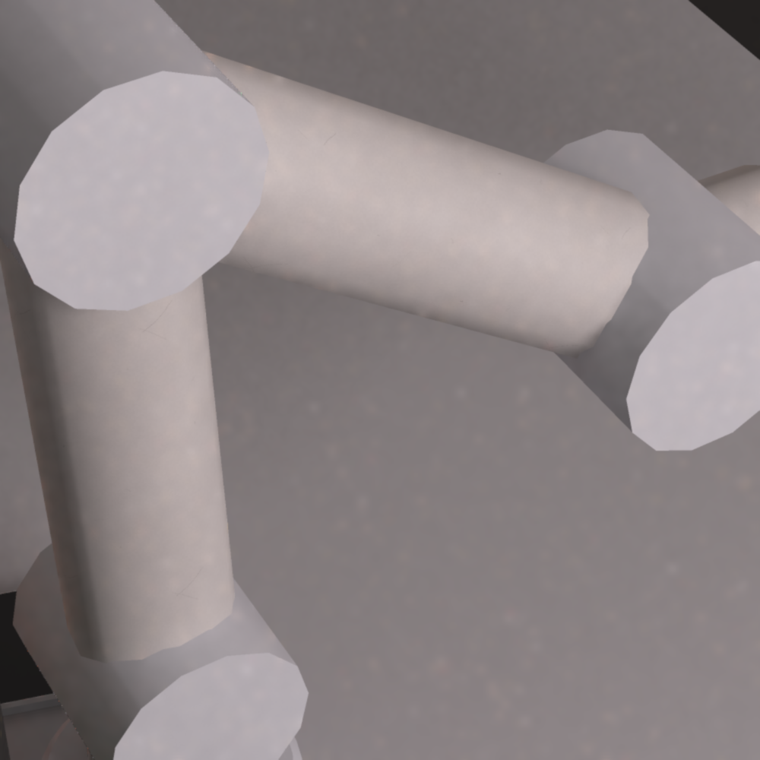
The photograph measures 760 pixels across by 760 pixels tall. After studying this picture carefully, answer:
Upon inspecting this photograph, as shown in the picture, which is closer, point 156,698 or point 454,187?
point 454,187

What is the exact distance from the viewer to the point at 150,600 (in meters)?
0.834

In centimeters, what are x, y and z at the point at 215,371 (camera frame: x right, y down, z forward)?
(-9.0, -0.5, 120.5)

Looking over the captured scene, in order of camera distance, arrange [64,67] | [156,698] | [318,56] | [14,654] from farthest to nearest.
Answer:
[318,56] → [14,654] → [156,698] → [64,67]

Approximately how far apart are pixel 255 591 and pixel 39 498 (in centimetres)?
13.1

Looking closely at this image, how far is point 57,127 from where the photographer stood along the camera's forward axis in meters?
0.658

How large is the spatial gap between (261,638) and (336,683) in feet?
0.574

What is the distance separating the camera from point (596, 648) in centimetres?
105.6

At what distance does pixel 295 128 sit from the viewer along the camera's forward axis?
0.732 m

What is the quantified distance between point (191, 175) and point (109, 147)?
34 millimetres

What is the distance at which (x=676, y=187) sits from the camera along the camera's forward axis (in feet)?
2.760

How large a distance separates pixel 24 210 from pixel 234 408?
20.36 inches

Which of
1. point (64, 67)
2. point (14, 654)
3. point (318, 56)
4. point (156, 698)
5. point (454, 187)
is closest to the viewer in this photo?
point (64, 67)

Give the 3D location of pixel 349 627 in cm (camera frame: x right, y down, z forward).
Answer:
(-1.5, 12.0, 106.6)

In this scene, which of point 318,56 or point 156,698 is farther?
point 318,56

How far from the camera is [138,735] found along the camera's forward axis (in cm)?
85.2

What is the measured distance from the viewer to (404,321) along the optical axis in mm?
1236

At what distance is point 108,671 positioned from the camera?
0.860m

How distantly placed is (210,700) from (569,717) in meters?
0.227

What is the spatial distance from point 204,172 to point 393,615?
1.373 ft

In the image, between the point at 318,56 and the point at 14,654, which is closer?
the point at 14,654

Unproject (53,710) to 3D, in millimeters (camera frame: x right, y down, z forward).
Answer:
(-153, 155, 1027)

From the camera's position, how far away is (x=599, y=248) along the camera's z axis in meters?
0.805
